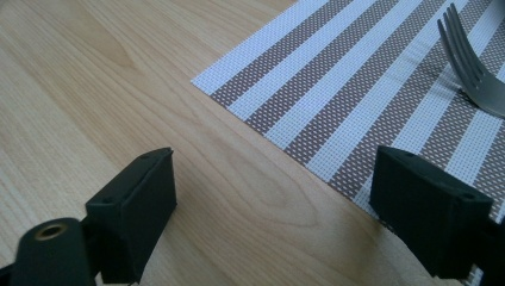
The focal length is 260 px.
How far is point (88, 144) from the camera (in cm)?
11.5
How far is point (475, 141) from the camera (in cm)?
11.8
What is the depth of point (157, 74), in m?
0.136
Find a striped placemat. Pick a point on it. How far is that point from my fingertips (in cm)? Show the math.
Where the fingertips would meet: pixel (272, 157), depth ≈ 11.2 cm
Striped placemat: pixel (337, 81), depth ≈ 13.5 cm
Forward = object depth − fingertip depth = 13.5 − 11.2 = 2.3 cm
Right of the fingertips ≈ 3.6 cm
Down from the fingertips ≈ -3.8 cm
Distance = √(forward² + right² + down²) = √(2.3² + 3.6² + (-3.8)²) = 5.7 cm
